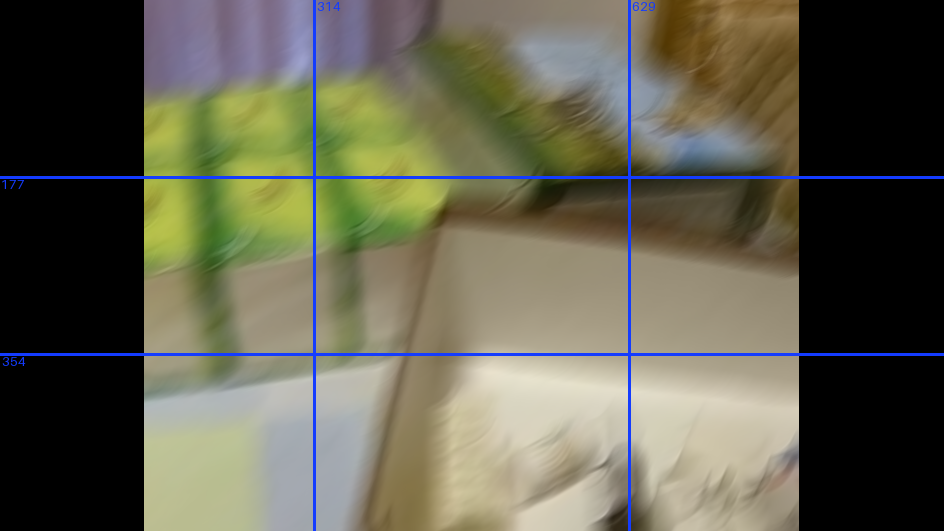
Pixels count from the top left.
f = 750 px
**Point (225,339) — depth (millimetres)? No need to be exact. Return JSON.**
{"answer_mm": 438}

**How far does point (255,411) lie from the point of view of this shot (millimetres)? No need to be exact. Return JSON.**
{"answer_mm": 436}

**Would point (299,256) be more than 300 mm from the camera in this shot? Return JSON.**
{"answer": true}

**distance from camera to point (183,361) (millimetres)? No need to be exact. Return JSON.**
{"answer_mm": 435}

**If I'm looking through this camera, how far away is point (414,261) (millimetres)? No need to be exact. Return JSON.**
{"answer_mm": 451}

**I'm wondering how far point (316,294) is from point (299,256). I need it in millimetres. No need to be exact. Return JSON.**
{"answer_mm": 31}

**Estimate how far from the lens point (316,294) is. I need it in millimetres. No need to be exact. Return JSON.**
{"answer_mm": 442}

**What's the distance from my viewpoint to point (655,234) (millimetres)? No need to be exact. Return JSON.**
{"answer_mm": 427}

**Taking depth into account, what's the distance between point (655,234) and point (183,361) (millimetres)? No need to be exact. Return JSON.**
{"answer_mm": 294}

